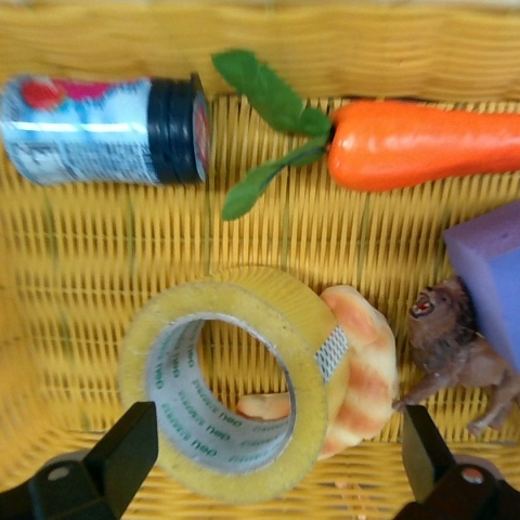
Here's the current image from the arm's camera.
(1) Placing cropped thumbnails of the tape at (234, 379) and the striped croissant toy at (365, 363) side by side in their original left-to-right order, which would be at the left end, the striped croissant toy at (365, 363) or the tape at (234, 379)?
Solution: The tape.
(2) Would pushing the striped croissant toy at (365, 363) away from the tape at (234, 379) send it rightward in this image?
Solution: Yes.
